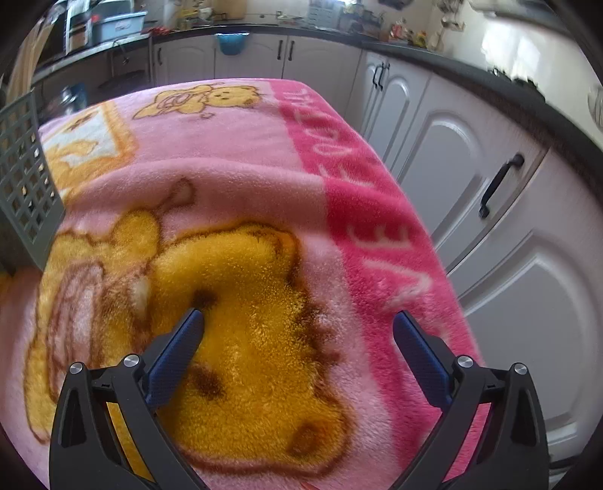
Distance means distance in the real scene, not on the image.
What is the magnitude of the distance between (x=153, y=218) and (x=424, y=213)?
19.78 inches

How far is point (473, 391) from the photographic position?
4.7 centimetres

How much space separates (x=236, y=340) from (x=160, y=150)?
0.198 metres

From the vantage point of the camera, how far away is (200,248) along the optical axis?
127 mm

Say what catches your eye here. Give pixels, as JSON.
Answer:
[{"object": "side wall", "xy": [26, 176]}, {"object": "dark counter", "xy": [263, 29]}]

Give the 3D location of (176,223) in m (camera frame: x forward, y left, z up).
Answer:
(0.135, 0.080, 0.016)

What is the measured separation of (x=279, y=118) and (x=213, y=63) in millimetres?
1229

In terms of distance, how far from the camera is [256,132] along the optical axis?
0.224 meters

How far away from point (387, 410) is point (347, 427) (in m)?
0.022

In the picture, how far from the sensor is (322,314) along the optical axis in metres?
0.115

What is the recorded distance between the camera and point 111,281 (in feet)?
0.335

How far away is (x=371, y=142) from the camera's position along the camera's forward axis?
0.837m

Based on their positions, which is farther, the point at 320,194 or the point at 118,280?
the point at 320,194

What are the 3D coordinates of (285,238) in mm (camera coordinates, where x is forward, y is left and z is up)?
(139, 8, 6)

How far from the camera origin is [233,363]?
93 millimetres

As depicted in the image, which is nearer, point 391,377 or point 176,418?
point 176,418

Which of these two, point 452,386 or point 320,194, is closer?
point 452,386

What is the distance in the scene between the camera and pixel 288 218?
14.8cm
